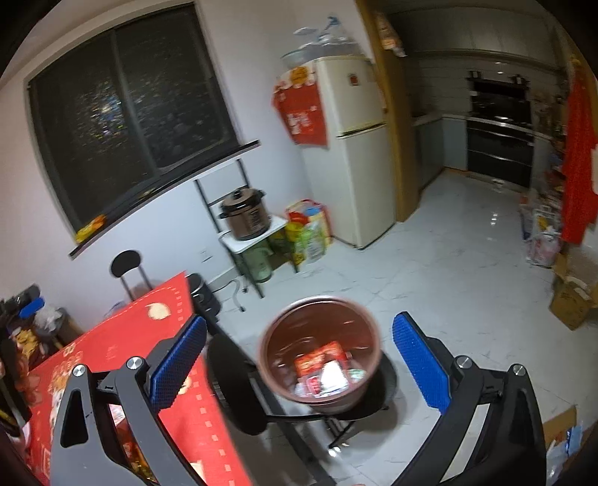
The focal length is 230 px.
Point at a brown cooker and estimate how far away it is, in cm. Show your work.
Location: (247, 216)
Edges: (237, 188), (250, 239)
Apparent span = √((250 − 237)² + (239 − 188)²) = 53 px
Actual span ≈ 32.6 cm
Depth = focal length × actual span ÷ apparent span = 230 × 32.6 ÷ 53 = 141.5 cm
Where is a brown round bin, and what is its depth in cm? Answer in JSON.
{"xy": [321, 358], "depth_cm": 53.0}
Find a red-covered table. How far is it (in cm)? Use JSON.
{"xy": [134, 333], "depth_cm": 53.5}
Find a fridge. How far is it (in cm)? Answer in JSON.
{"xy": [355, 149], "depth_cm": 129.8}
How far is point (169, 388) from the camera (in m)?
0.069
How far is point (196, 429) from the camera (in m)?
0.290
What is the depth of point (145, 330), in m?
0.536
